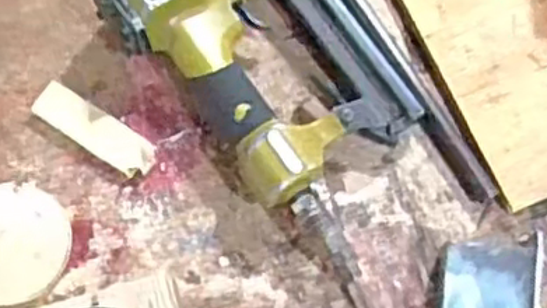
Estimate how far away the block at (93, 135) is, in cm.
60.7
